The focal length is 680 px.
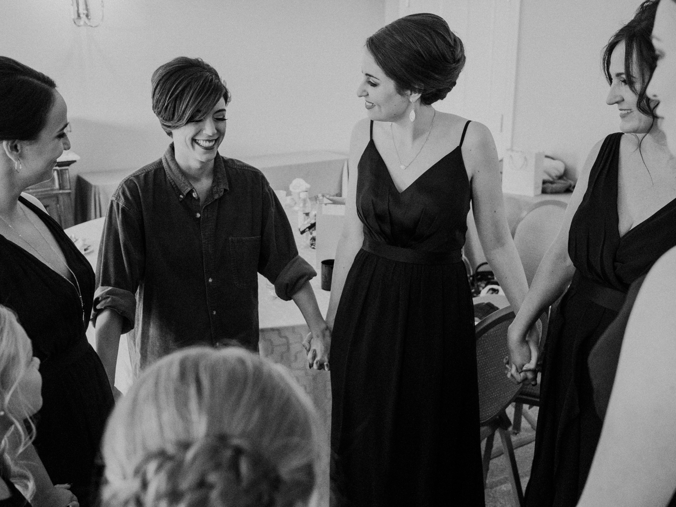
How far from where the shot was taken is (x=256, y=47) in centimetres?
624

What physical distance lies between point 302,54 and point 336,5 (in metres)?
0.60

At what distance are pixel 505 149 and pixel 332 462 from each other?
3878 mm

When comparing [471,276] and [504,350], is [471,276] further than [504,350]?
Yes

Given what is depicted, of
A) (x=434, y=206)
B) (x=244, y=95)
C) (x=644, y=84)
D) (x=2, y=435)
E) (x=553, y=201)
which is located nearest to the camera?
(x=2, y=435)

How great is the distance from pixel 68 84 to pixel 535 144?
375 centimetres

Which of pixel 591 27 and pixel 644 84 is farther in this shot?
pixel 591 27

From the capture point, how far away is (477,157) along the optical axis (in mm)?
1964

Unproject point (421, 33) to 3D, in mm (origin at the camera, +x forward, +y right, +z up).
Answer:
(1908, 235, 621)

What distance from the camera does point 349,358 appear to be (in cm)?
208

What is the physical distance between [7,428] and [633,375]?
3.30ft

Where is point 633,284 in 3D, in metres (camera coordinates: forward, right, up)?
(1.08, 0.47, -0.05)

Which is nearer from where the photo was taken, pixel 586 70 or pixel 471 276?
pixel 471 276

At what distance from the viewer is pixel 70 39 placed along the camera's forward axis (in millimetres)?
5337

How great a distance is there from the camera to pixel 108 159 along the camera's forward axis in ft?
19.0

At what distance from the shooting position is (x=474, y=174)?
198 cm

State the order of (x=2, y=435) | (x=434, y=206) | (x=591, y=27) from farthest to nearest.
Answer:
(x=591, y=27)
(x=434, y=206)
(x=2, y=435)

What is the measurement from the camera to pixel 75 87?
17.9ft

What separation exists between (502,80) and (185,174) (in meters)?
4.28

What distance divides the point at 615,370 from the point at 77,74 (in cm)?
529

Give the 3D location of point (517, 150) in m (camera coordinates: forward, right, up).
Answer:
(4.87, 1.29, 0.74)

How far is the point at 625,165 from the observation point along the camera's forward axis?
1700 mm

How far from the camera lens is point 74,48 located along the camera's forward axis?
5.37 meters
